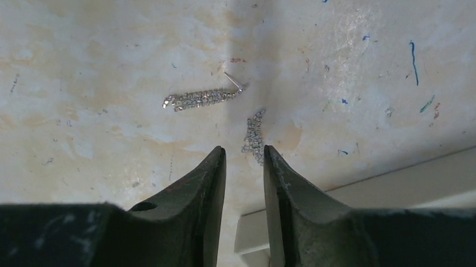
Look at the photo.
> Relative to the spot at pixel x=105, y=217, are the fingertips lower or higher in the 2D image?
In the 2D image, the fingertips appear higher than the spot at pixel x=105, y=217.
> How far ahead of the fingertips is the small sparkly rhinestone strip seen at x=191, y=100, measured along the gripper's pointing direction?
About 1 in, forward only.
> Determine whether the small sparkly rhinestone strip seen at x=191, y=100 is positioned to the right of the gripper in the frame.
No
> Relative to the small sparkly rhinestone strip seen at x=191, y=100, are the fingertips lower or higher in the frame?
In the frame, the fingertips appear lower than the small sparkly rhinestone strip seen at x=191, y=100.
